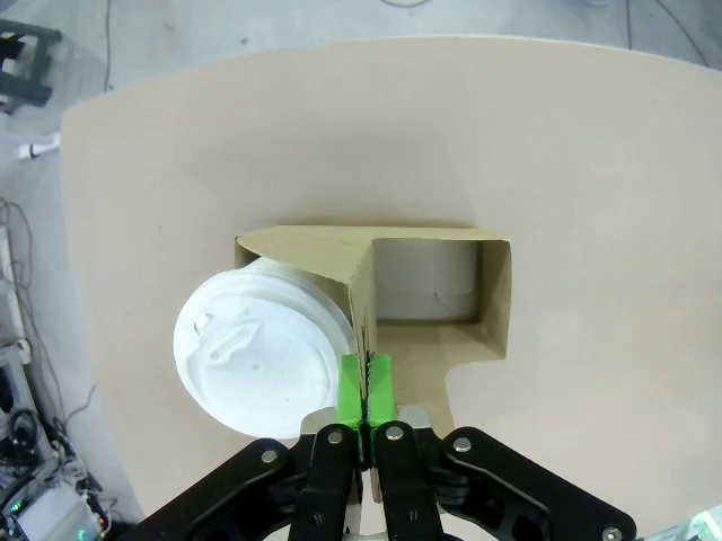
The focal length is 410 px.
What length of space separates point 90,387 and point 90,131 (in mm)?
1607

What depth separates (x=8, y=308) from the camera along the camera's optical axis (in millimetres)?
1453

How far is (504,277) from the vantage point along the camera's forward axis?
31.0cm

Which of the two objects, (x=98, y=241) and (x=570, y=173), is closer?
(x=570, y=173)

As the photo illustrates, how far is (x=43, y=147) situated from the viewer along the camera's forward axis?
1277 millimetres

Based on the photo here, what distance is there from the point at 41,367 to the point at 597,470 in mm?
2140

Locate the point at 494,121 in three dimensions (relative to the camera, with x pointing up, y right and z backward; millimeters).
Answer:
(132, 114, -318)

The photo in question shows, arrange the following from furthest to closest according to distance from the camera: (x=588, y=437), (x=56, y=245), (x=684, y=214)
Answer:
(x=56, y=245)
(x=588, y=437)
(x=684, y=214)

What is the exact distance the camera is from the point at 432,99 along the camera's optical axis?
1.044 ft

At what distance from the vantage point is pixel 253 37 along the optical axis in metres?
1.14

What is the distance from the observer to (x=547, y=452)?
36.8cm

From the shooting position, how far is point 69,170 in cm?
34.6

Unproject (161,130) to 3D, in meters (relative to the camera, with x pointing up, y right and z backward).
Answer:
(0.137, -0.186, -0.334)

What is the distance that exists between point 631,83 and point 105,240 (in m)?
0.54

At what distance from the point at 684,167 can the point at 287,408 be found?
1.369 feet

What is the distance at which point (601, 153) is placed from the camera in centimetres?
31.5

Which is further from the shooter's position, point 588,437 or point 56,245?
point 56,245

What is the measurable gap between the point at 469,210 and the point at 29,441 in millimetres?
2294

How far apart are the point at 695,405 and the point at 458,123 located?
0.42 m

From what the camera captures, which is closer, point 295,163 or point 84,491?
point 295,163

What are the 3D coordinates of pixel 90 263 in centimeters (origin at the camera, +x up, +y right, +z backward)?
(1.4, -28.2, -36.2)

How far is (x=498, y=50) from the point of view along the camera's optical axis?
12.03 inches

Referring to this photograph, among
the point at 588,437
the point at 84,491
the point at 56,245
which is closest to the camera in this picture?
the point at 588,437
